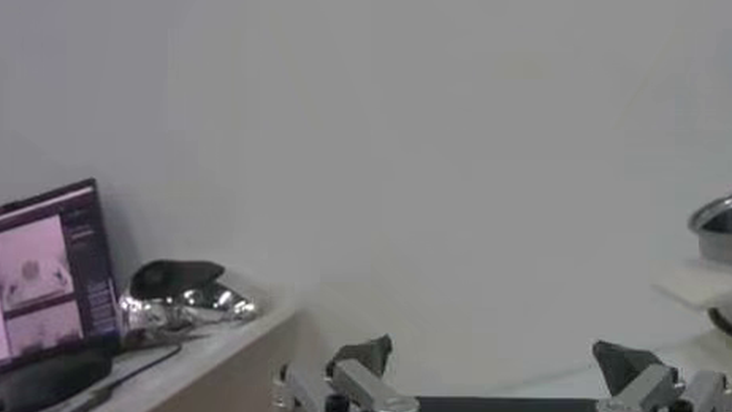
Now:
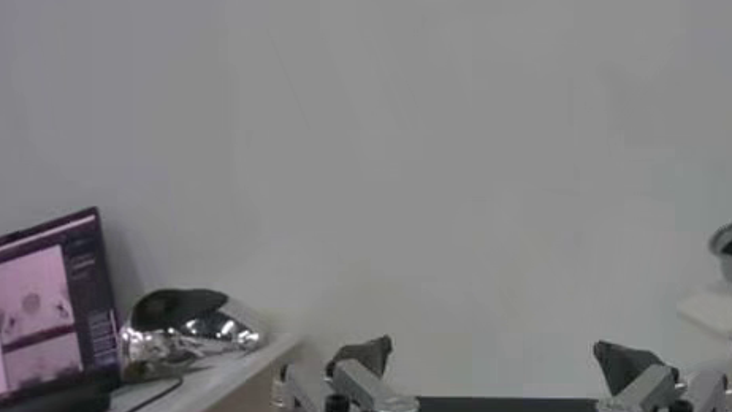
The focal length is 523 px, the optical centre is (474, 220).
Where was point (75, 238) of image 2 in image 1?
[73, 209]
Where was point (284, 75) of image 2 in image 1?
[280, 49]
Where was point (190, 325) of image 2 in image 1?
[188, 295]
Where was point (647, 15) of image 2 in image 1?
out of view
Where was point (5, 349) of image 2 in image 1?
[6, 316]
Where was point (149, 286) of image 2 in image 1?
[147, 256]
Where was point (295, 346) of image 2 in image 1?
[293, 316]
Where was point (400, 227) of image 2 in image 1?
[394, 202]
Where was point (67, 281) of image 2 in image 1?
[66, 250]
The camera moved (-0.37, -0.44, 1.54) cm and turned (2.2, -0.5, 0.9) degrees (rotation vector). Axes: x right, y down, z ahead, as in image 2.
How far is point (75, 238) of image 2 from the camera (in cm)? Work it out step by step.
Same point in image 1: (73, 209)
Lens distortion: small
Without the rotation = (73, 209) rotated by (-2.2, 0.5, -0.9) degrees = (80, 235)
Shift in x = 80 - 75 = 5 px, too small to triangulate
Depth by eye ~ 72.1 cm
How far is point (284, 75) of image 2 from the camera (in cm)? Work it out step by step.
Same point in image 1: (280, 49)
Lens distortion: small
Without the rotation = (280, 49) rotated by (-2.2, 0.5, -0.9) degrees = (285, 74)
Shift in x = 285 - 284 = 1 px, too small to triangulate
Depth by eye ~ 70.4 cm
